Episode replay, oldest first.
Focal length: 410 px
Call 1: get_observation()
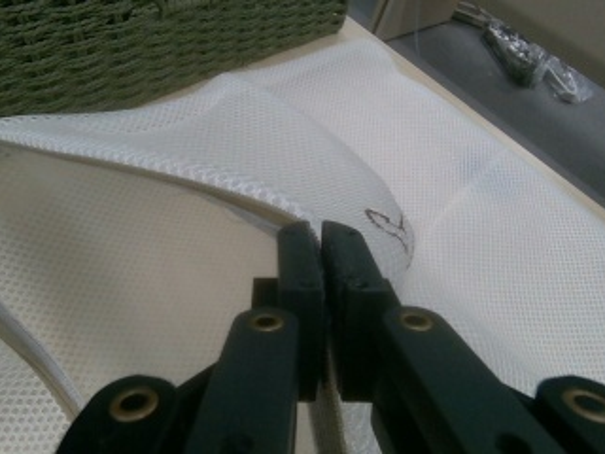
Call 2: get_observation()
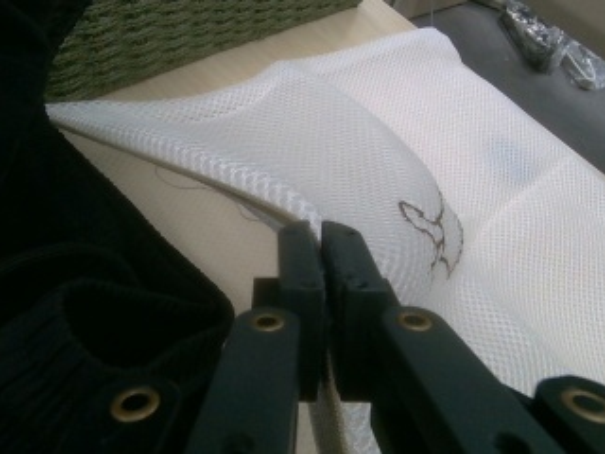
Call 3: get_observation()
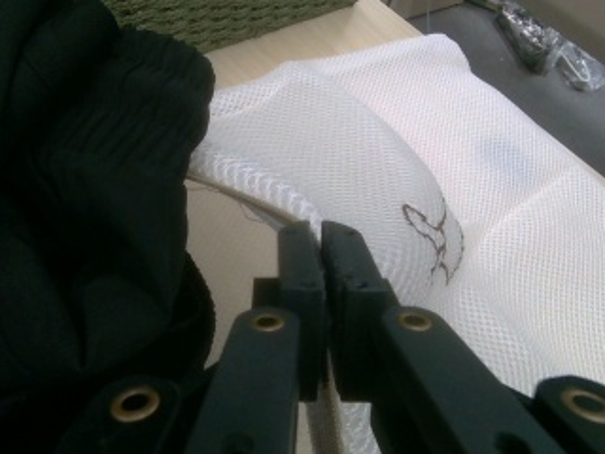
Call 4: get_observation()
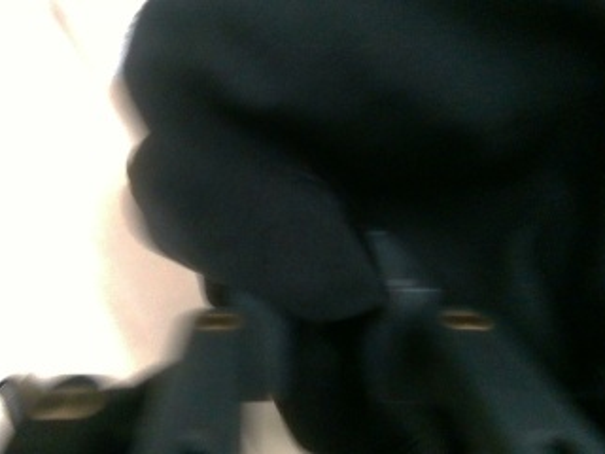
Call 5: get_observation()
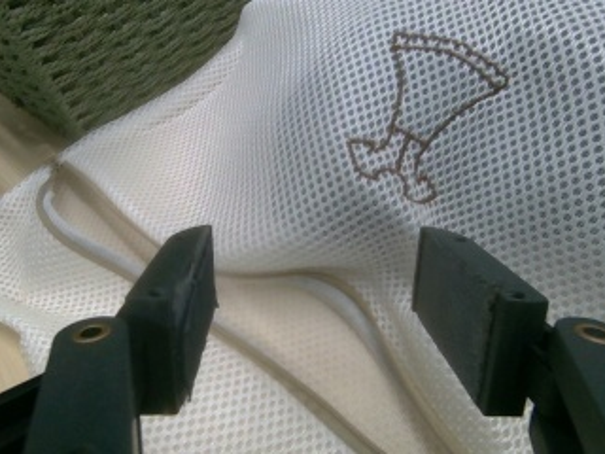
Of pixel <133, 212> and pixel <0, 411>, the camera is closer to pixel <0, 411>.
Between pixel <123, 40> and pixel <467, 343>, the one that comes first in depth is pixel <467, 343>.
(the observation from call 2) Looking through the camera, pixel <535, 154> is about fourteen inches away.
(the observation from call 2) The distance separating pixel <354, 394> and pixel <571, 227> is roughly thirteen inches.
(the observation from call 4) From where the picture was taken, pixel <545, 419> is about two inches away.
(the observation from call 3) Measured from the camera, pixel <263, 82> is twelve inches away.
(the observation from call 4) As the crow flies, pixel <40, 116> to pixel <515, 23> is six inches.
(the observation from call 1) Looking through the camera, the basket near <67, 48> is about ten inches away.
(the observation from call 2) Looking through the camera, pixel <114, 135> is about eight inches away.
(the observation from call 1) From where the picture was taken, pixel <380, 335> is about three inches away.
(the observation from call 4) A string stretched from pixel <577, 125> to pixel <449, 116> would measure two inches.
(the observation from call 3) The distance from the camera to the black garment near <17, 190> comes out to four inches.
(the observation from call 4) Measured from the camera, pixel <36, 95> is six inches away.
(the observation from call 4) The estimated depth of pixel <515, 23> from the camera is four inches.
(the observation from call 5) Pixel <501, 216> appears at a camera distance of seven inches.
